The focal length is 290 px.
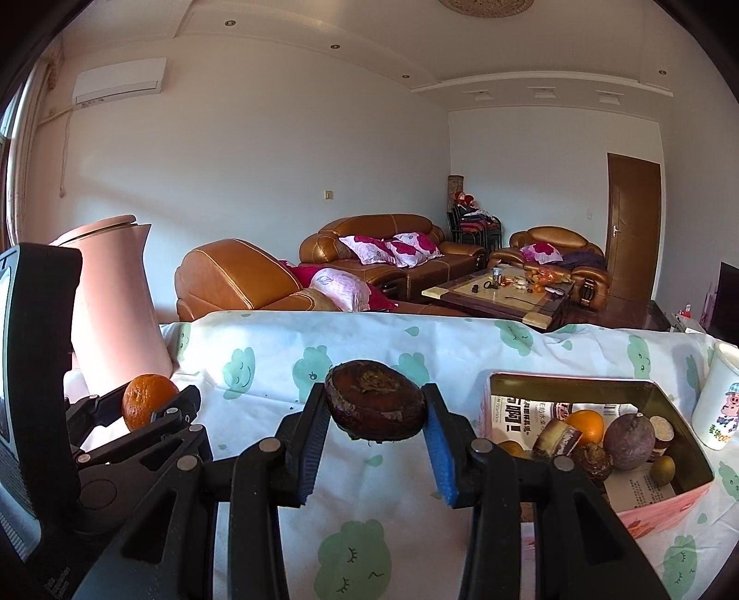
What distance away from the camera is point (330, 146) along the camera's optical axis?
8.375 feet

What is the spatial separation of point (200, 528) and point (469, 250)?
3649mm

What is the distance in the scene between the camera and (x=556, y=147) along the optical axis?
9.695ft

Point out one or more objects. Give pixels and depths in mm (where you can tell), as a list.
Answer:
- purple passion fruit (629, 441)
- pink open box (647, 502)
- cluttered coffee table (503, 296): 1599 mm
- white paper cup (718, 401)
- tangerine (145, 404): 121 mm

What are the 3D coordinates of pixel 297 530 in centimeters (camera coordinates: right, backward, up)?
(-4.8, -14.0, -13.7)

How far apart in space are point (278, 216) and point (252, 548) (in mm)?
2679

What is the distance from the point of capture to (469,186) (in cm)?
406.7

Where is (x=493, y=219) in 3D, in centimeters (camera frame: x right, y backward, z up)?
(180.3, -380.7, 148.4)

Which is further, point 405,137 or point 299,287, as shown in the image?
point 405,137

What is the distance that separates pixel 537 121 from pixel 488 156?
1.06 metres

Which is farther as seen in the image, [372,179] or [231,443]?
[372,179]

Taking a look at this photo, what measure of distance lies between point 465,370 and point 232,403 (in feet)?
0.78

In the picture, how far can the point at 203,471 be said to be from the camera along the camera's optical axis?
6.3 cm

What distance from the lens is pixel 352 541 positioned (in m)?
0.14

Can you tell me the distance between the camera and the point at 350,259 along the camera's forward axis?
241.9cm

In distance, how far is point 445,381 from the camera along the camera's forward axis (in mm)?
259

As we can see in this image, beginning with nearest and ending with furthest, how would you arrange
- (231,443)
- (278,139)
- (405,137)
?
1. (231,443)
2. (278,139)
3. (405,137)

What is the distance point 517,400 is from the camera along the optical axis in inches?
9.24
